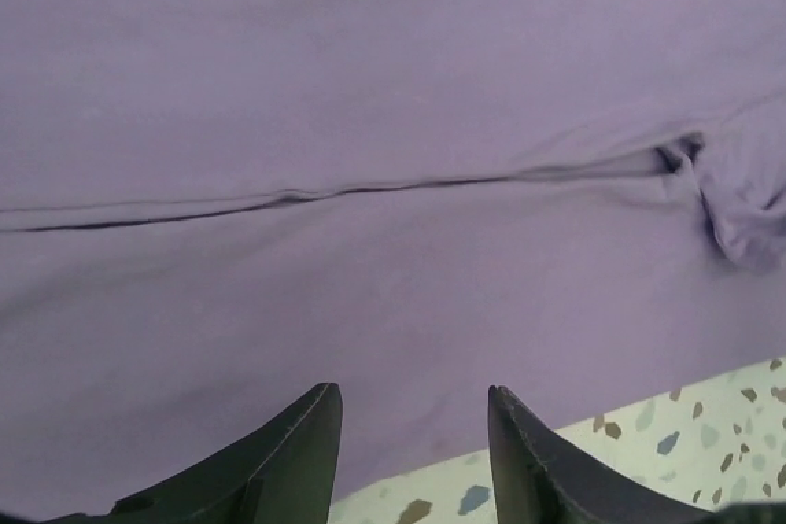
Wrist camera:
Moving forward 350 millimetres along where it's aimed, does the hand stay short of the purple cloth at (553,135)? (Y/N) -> N
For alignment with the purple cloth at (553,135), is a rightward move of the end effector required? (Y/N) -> Y
